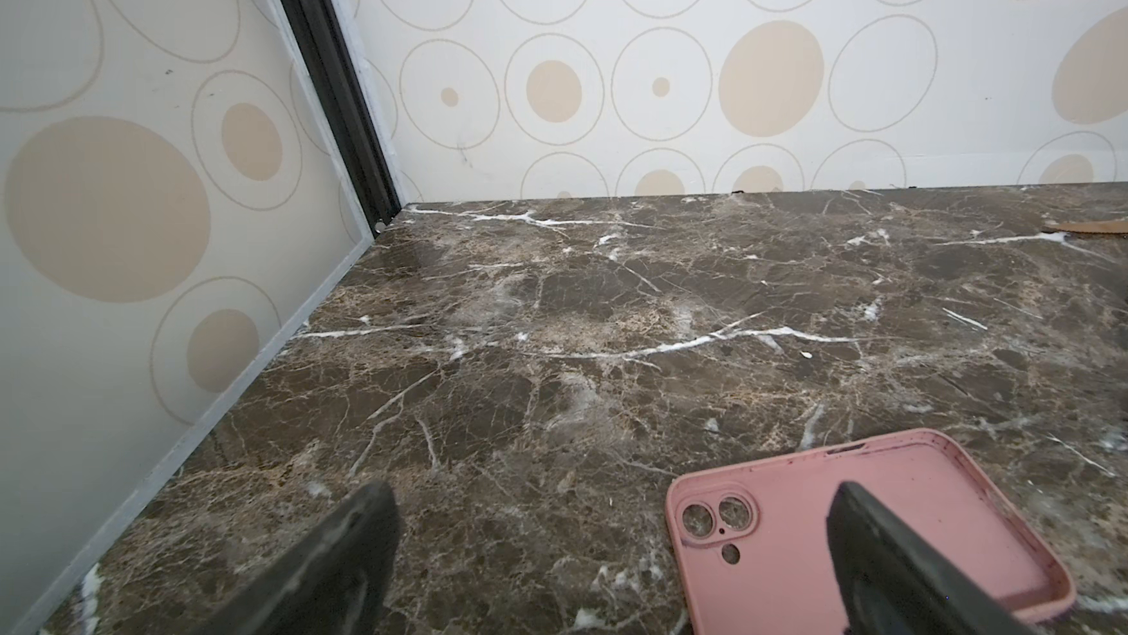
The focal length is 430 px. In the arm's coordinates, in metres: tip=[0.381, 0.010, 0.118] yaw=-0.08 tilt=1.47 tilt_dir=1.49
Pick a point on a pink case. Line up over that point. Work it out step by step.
Pink case: pixel (766, 599)
Spot straight below the gripper: below the image
Offset right in the image: about 0.058 m
Offset up in the image: about 0.026 m
Image right, in the arm's axes = (cos(yaw), sin(yaw)) = (cos(-0.08), sin(-0.08)) = (0.997, -0.080)
Image up, in the arm's axes = (-sin(yaw), cos(yaw)) = (0.080, 0.997)
Move = offset right * image right + offset up * image up = 0.058 * (0.997, -0.080) + 0.026 * (0.080, 0.997) = (0.060, 0.021) m
Target = tip + move = (0.381, 0.010) + (0.060, 0.021) = (0.441, 0.031) m
Distance to move = sqrt(0.060^2 + 0.021^2) = 0.064 m
Lined up already (within 0.02 m)? 0.064 >= 0.02, so no
